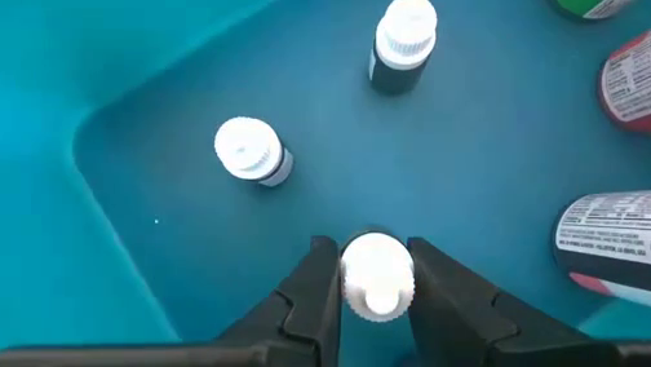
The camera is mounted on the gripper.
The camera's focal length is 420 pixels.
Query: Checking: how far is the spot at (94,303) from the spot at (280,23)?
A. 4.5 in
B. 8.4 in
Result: A.
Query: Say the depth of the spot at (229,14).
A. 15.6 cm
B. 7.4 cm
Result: A.
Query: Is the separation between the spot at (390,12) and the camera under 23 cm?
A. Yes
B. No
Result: A.
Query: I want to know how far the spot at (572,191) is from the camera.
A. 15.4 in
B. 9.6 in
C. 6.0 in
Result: C.
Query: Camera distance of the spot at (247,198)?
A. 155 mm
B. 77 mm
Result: A.
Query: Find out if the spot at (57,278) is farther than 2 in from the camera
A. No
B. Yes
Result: B.
